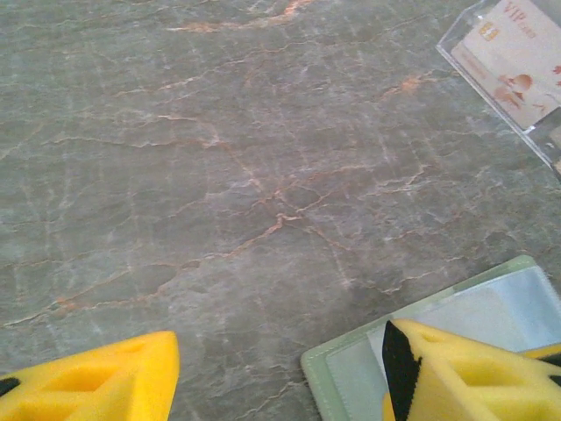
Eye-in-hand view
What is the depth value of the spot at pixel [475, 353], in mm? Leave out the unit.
71
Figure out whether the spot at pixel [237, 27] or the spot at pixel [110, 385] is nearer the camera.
spot at pixel [110, 385]
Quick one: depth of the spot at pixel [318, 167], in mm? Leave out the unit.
225
